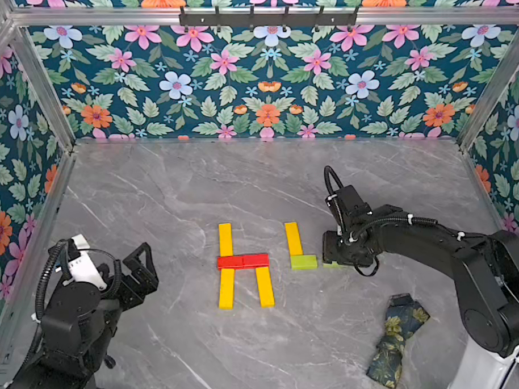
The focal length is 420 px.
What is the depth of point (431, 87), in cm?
112.4
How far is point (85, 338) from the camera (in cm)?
51.7
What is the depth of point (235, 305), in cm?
91.7
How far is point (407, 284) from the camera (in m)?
0.951
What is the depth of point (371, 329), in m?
0.882
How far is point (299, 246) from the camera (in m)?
0.991
